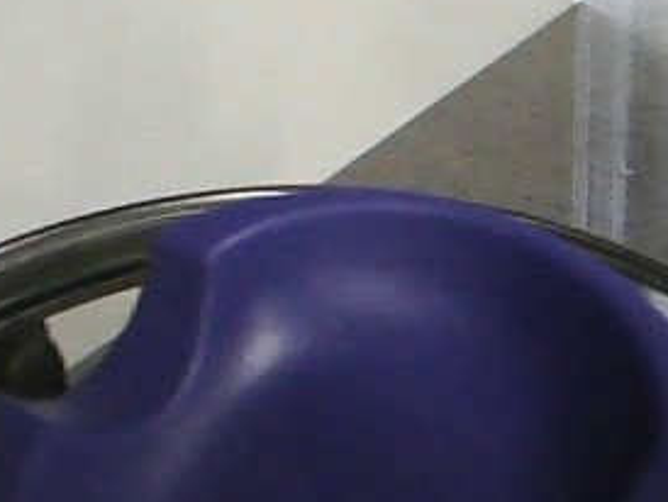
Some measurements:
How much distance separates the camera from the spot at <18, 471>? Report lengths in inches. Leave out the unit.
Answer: 3.5
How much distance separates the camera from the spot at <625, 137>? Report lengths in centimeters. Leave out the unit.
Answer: 65.9
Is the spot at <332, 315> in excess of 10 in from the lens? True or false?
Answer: False.
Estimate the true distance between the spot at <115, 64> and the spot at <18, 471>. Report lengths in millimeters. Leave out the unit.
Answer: 411
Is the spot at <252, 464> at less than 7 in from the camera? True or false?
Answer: True.
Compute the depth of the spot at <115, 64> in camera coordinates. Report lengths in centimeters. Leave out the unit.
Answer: 48.3
